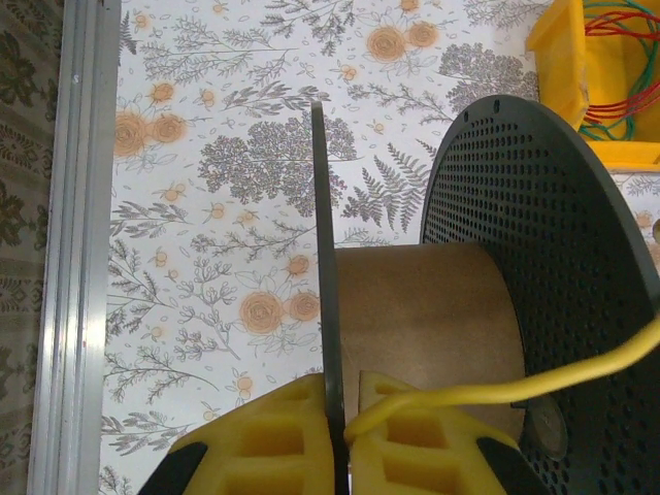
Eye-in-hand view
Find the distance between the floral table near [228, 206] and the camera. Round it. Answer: approx. 0.39 meters
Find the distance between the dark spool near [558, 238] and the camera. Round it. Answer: approx. 0.10 meters
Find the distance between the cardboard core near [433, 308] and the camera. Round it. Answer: approx. 0.13 meters
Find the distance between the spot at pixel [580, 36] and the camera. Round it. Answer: approx. 0.35 meters
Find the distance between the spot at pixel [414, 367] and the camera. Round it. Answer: approx. 0.12 meters
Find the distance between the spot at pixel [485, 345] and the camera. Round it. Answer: approx. 0.12 meters
